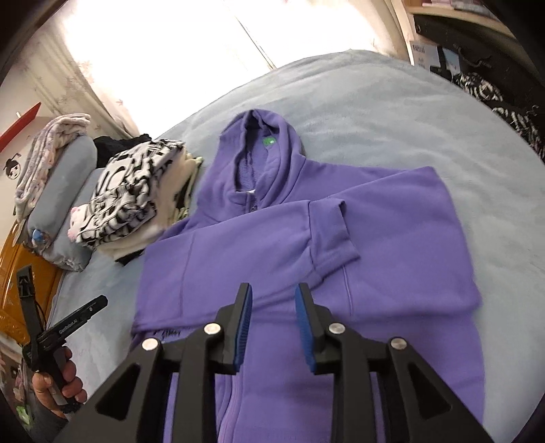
depth reading for the purple zip hoodie at (307, 245) ... 24 cm
camera-nearest of the spot at pixel (411, 304) and the spot at pixel (297, 331) ... the spot at pixel (411, 304)
which farther the spot at pixel (291, 320) vs the spot at pixel (271, 79) ... the spot at pixel (271, 79)
